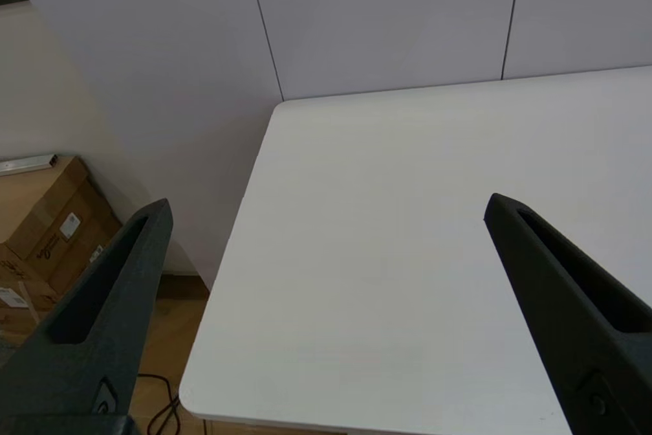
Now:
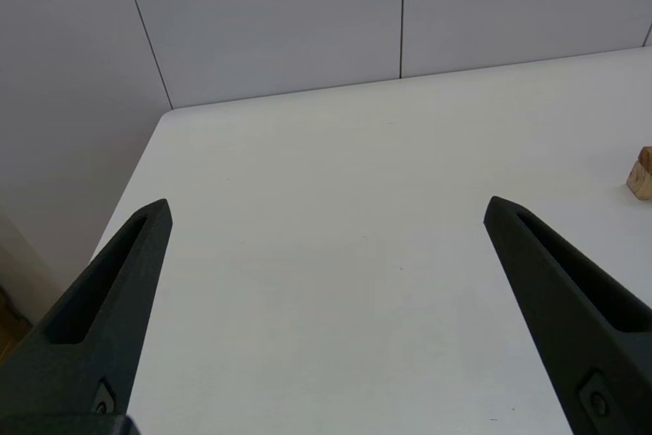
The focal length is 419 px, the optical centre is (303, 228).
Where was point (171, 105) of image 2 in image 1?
[282, 97]
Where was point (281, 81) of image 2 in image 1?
[383, 78]
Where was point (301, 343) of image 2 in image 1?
[392, 336]
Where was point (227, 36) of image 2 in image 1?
[338, 39]
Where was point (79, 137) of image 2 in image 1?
[203, 120]
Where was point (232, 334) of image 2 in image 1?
[339, 322]
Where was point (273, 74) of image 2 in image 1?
[377, 72]
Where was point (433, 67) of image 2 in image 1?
[537, 69]
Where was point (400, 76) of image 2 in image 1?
[501, 77]
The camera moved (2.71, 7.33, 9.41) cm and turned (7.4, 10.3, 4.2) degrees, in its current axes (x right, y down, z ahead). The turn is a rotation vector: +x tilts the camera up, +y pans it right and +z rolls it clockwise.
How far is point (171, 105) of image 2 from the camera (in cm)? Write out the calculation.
In image 1: (282, 97)
Lens distortion: small
Without the rotation = (282, 97) rotated by (-7.4, -10.3, -4.2) degrees = (199, 156)
Shift in y = 156 - 105 = 51 px
Pixels from centre = 156 - 228 = -72 px
Depth = (focal length * move down - pixels from centre * move ahead) / shift = (419 * 7.33 - (-72) * 9.41) / 51 = (3071.27 - (-677.52)) / 51 = 3748.79 / 51 = 73.5 cm
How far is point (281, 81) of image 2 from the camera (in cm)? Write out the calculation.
In image 1: (383, 78)
Lens distortion: small
Without the rotation = (383, 78) rotated by (-7.4, -10.3, -4.2) degrees = (297, 136)
Shift in y = 136 - 81 = 55 px
Pixels from centre = 136 - 228 = -92 px
Depth = (focal length * move down - pixels from centre * move ahead) / shift = (419 * 7.33 - (-92) * 9.41) / 55 = (3071.27 - (-865.72)) / 55 = 3936.99 / 55 = 71.6 cm
